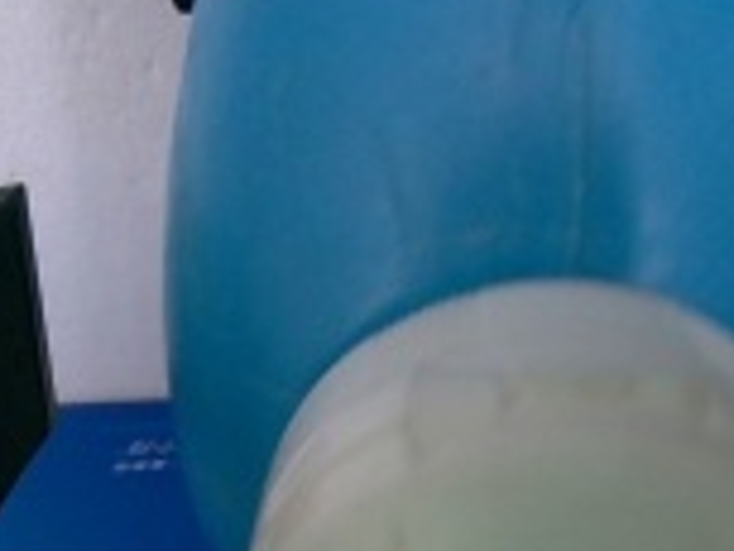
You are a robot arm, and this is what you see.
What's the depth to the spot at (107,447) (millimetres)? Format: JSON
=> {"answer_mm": 293}
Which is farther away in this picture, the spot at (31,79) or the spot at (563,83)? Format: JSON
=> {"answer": "spot at (31,79)"}
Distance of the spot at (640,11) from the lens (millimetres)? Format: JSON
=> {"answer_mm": 73}
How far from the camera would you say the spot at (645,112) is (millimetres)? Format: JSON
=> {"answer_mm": 72}
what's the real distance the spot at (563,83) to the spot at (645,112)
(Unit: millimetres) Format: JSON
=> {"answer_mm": 6}
